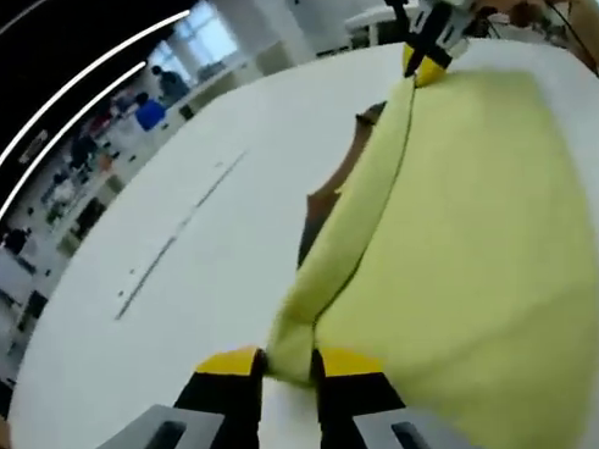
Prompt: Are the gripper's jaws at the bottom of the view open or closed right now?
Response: They are nearly closed, pinching the edge of the fabric.

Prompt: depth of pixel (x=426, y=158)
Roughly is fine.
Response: approximately 18 centimetres

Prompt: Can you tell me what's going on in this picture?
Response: A gripper with yellow-tipped jaws holds the folded edge of a yellow-green cloth on a white table, while another gripper holds it at the far end and people are visible in the background.

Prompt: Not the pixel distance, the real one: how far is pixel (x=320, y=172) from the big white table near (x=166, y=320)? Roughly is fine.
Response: approximately 20 centimetres

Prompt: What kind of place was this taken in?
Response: A large open office or workshop

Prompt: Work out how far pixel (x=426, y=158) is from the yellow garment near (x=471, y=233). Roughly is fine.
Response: approximately 8 centimetres

